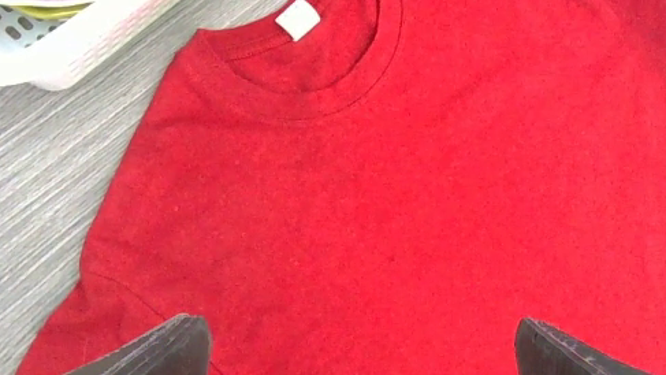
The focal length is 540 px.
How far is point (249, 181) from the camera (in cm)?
36.1
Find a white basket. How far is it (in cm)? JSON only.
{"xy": [63, 48], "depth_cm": 24.6}
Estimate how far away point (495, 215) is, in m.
0.406
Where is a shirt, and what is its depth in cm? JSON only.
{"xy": [495, 143], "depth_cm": 41.5}
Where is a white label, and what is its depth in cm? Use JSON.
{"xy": [300, 17], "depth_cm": 38.1}
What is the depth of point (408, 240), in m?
0.385
